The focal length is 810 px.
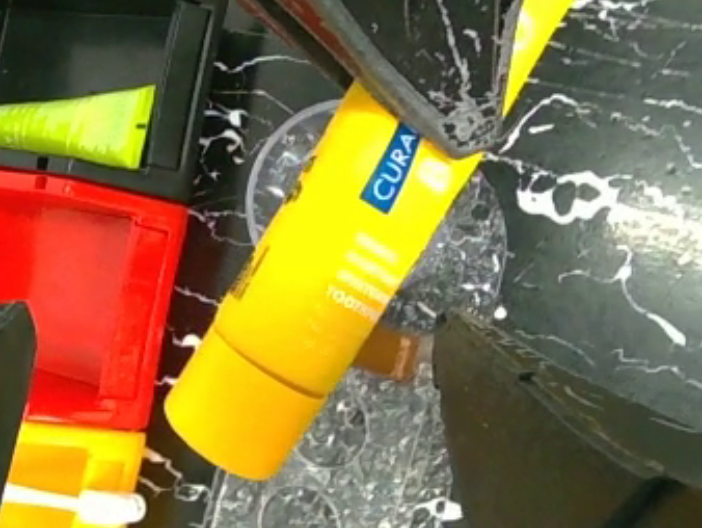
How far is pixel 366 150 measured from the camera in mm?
157

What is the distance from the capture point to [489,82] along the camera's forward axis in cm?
15.7

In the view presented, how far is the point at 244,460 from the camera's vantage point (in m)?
0.162

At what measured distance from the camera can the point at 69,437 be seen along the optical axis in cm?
39.5

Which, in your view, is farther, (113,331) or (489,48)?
(113,331)

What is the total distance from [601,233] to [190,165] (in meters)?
0.206

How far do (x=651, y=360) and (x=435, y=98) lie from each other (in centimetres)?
27.2

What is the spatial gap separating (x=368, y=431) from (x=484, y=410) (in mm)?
225

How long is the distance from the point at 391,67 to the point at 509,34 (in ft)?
0.090

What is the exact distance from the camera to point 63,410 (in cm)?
39.4

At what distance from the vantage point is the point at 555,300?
0.398 m

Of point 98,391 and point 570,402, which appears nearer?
point 570,402

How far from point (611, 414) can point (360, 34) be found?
6.8 cm

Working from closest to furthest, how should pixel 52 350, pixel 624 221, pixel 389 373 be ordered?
pixel 389 373 < pixel 624 221 < pixel 52 350

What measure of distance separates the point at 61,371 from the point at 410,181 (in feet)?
1.188

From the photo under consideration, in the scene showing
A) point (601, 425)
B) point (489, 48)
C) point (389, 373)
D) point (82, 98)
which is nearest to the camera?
point (601, 425)

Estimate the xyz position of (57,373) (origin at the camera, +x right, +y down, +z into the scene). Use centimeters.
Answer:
(-17.4, 6.5, 46.4)

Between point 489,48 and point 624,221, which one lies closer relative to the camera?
point 489,48

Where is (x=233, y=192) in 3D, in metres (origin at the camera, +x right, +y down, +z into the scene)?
(-0.066, -0.040, 0.446)

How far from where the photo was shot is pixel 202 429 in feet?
0.528

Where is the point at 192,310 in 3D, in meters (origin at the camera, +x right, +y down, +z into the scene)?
(-0.089, 0.026, 0.447)

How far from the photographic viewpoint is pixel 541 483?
103mm

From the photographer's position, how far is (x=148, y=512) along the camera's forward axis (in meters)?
0.445
